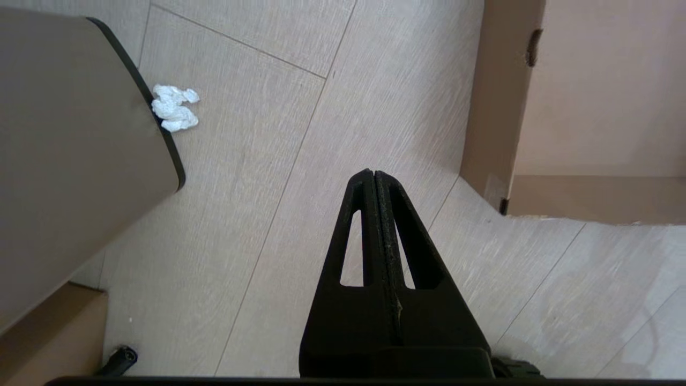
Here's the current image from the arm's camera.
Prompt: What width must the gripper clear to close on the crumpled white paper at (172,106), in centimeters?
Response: I'd estimate 4 cm.

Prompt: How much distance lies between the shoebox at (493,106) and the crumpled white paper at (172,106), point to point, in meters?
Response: Estimated: 0.35 m.

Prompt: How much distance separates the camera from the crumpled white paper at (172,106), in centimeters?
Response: 40 cm.

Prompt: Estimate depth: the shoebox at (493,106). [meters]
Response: About 0.35 m.

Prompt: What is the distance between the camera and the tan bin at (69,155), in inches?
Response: Close to 11 in.

